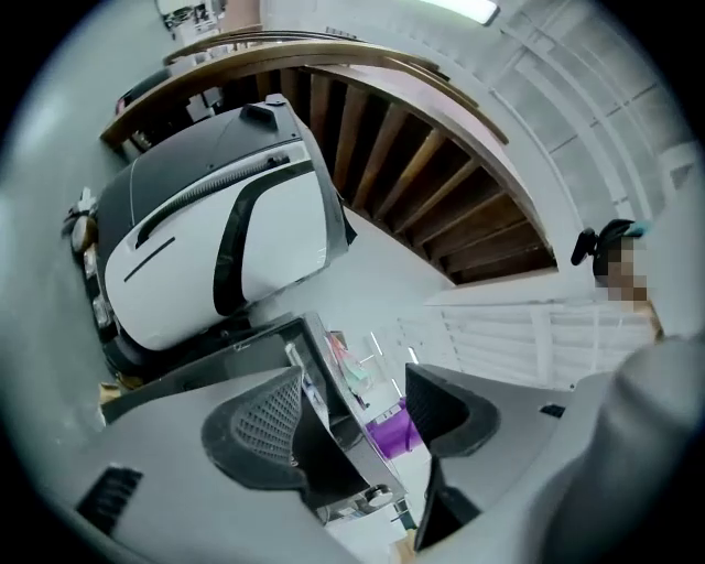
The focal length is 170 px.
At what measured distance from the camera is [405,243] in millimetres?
1813

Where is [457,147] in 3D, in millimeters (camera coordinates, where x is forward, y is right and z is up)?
(713, 631, 812)

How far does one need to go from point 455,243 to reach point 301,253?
1511 millimetres

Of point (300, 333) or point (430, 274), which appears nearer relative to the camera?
point (300, 333)

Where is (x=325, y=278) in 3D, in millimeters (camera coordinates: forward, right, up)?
(1607, -246, 60)

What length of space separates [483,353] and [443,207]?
2.111 m

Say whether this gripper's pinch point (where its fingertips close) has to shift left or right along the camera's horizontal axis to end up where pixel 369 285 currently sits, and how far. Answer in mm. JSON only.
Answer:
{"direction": "right", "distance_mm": 187}

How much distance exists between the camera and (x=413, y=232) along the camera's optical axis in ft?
5.537

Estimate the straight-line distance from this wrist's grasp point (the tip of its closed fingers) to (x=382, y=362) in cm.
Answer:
549.6

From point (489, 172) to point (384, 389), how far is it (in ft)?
19.427

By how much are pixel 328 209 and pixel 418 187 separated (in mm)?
1076

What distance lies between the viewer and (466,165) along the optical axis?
737 millimetres

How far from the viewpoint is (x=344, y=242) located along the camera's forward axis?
0.600 m

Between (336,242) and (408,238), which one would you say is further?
(408,238)

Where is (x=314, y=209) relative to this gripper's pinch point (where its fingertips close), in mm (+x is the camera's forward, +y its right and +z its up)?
(324, -109, 261)

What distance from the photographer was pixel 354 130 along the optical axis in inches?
37.37

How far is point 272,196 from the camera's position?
0.385 meters

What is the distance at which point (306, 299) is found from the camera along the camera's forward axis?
155.7 centimetres

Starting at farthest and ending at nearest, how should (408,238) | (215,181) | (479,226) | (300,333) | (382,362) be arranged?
1. (382,362)
2. (408,238)
3. (479,226)
4. (215,181)
5. (300,333)

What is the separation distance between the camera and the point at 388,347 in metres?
4.694

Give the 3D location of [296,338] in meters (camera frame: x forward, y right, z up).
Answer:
(0.270, -0.092, -0.094)

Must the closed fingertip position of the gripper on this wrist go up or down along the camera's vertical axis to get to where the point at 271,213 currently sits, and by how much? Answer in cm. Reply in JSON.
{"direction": "up", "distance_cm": 24.2}

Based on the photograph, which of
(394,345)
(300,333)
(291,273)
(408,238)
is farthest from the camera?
(394,345)

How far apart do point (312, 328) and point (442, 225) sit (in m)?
1.447

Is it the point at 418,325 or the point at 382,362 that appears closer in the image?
the point at 418,325

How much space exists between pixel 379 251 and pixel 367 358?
422.3 centimetres

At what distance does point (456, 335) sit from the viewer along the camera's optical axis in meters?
2.373
